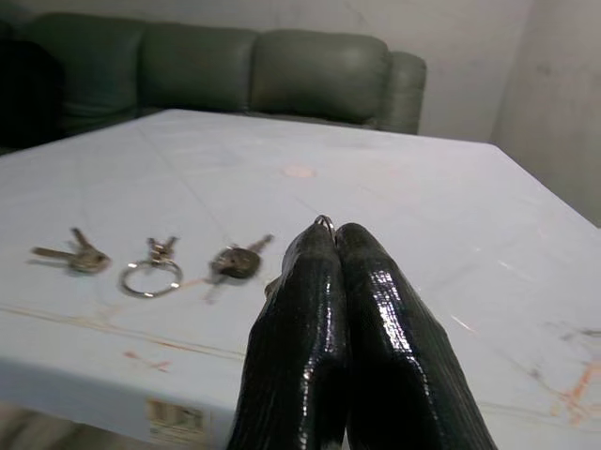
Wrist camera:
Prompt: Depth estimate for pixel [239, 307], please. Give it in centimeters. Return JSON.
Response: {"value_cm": 27}

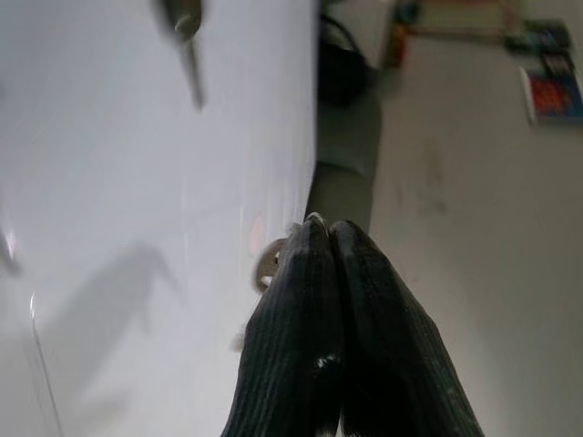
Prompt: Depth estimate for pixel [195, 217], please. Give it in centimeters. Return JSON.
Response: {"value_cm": 22}

